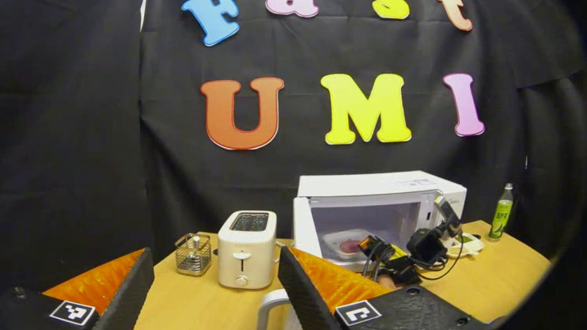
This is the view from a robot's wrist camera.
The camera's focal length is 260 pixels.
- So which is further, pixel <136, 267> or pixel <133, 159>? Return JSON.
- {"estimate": "pixel <133, 159>"}
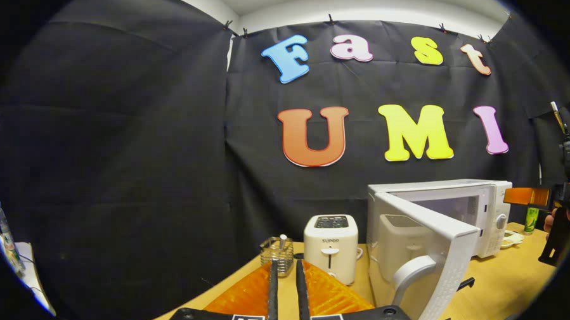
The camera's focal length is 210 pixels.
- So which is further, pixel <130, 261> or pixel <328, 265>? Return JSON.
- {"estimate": "pixel <130, 261>"}
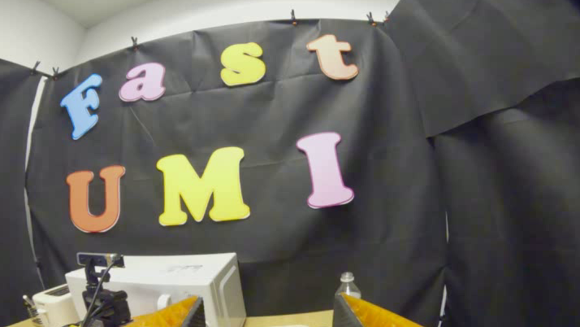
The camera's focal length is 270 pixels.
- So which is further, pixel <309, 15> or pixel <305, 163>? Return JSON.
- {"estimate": "pixel <309, 15>"}
